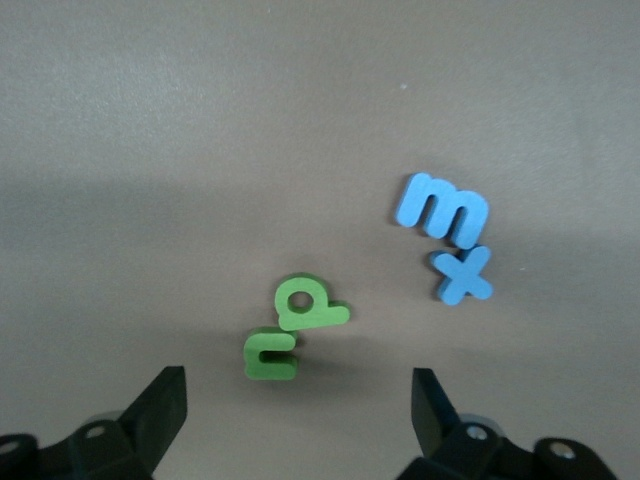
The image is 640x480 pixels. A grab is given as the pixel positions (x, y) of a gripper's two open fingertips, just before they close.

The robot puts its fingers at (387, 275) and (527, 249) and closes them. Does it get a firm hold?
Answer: Yes

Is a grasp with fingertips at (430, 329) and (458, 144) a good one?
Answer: Yes

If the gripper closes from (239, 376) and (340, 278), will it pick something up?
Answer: Yes

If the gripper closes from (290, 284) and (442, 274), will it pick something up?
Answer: No

